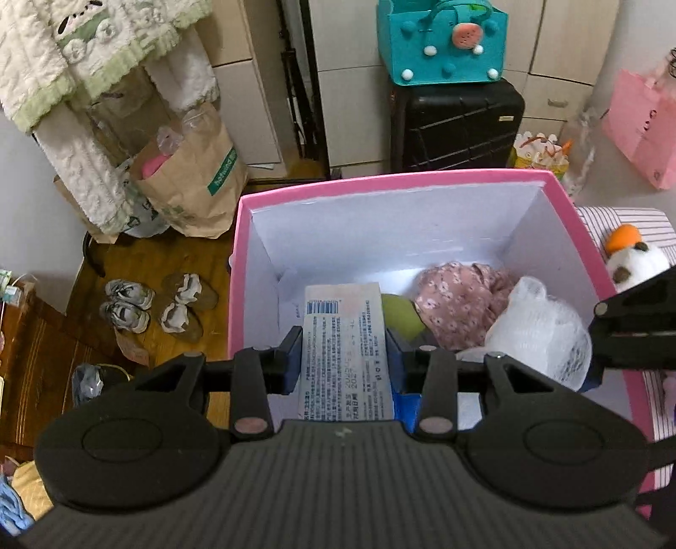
the point at (x=328, y=368) camera distance (centimeters): 13.9
the point at (x=483, y=236)/the point at (x=265, y=167) farther from lens: point at (x=265, y=167)
the point at (x=239, y=96)/the point at (x=369, y=449) closer to camera: point at (x=369, y=449)
